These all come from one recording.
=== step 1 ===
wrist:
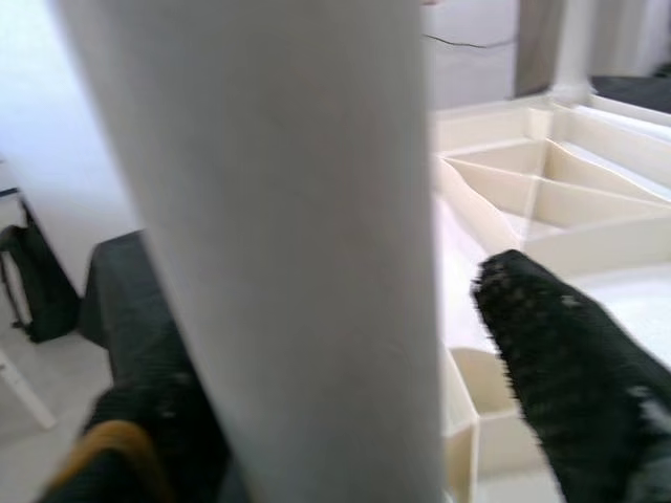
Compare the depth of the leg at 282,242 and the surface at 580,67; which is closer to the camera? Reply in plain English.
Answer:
Looking at the leg at 282,242 and the surface at 580,67, what sits nearer the lens is the leg at 282,242.
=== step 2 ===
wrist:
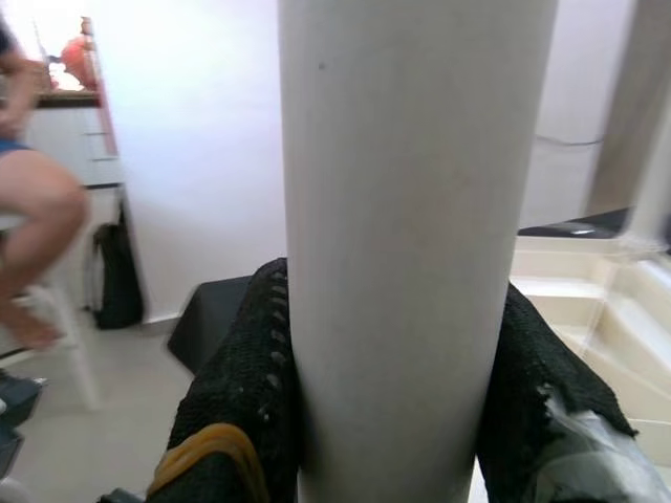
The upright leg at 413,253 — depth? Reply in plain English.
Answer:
Relative to the camera, the upright leg at 413,253 sits at a depth of 5.2 cm.
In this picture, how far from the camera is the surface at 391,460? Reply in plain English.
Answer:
Measured from the camera, the surface at 391,460 is 6.2 cm away.
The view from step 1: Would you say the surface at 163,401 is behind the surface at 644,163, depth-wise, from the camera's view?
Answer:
Nope
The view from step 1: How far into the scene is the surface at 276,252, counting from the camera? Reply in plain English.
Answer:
The surface at 276,252 lies at roughly 5.0 cm from the camera.
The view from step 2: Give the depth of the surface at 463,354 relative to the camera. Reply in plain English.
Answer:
The depth of the surface at 463,354 is 5.8 cm.
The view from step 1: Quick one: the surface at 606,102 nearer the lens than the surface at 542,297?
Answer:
Nope
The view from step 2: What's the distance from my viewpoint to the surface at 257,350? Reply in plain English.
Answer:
The z-distance from the camera to the surface at 257,350 is 6.3 cm.
